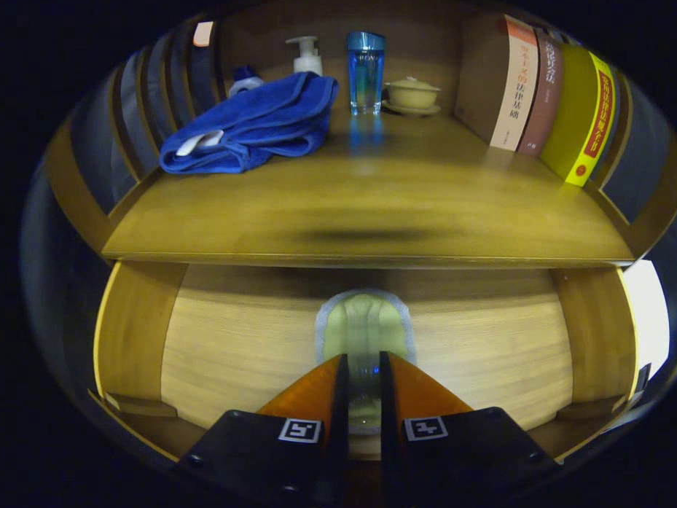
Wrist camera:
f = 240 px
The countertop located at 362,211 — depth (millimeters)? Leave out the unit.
149
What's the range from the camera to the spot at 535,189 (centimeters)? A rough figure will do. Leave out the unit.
16
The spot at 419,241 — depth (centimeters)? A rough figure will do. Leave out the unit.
13
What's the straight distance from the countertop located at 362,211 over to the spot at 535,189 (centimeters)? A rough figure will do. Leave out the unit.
18
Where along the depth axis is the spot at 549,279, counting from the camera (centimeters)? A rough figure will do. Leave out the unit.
23
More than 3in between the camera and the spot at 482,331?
yes
